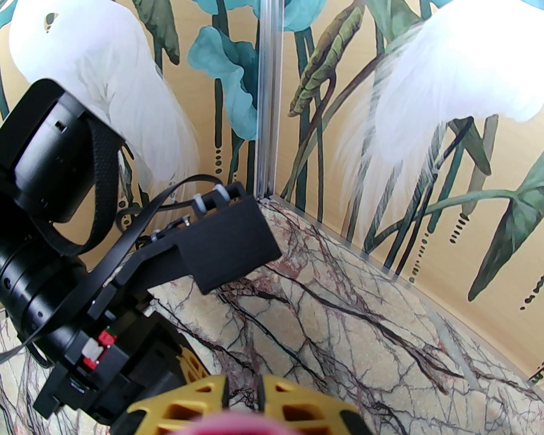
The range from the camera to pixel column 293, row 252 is 50.1 centimetres.
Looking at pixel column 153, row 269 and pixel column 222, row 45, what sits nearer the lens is pixel column 153, row 269.
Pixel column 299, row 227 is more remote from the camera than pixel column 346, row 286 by 12.7 centimetres.
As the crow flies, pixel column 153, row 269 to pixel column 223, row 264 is 3.5 centimetres.
